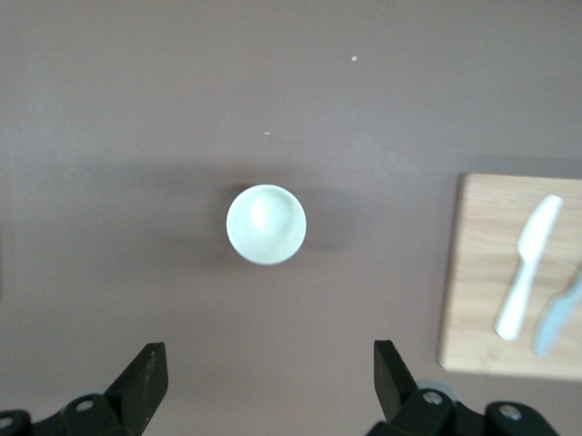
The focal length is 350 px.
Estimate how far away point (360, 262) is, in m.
0.422
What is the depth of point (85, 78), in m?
0.398
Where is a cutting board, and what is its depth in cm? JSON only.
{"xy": [496, 204], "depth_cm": 39.3}
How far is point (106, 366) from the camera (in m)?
0.447
